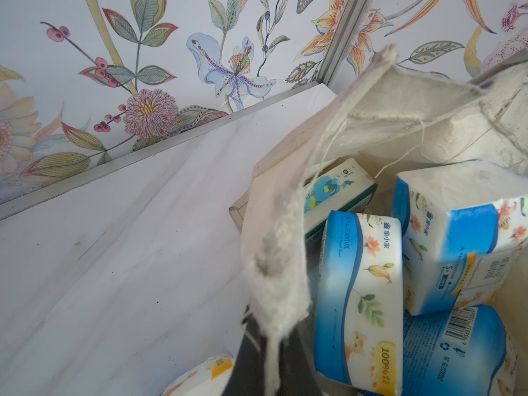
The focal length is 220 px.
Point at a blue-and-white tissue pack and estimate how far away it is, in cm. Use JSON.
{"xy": [470, 209], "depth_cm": 17.9}
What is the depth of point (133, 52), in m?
0.292
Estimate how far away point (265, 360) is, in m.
0.065
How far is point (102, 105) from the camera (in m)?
0.308
